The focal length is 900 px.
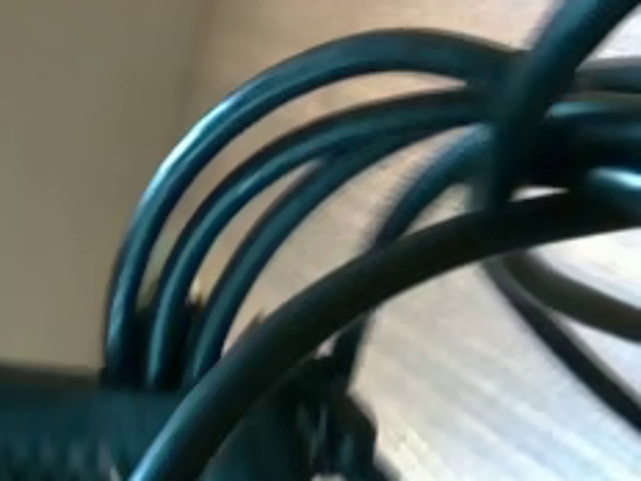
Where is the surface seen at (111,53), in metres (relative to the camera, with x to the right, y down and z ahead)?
(-0.187, -0.169, 0.798)

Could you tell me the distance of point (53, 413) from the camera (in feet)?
0.442

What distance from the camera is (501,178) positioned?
4.23 inches

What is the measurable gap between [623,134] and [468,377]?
369mm

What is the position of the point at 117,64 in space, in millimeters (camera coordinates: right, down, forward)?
(-184, -160, 803)

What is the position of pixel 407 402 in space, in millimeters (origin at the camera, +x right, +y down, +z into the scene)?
(44, 87, 499)

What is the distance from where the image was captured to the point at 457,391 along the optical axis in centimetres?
46.6

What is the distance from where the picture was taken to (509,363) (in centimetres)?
44.0

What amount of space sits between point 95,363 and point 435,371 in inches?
19.77

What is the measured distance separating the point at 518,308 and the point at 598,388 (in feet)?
0.168

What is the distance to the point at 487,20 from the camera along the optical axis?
1.592 ft

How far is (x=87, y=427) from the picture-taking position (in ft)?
0.442

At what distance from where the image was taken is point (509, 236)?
0.347ft

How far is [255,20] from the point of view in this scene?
721 millimetres

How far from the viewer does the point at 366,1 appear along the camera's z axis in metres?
0.588
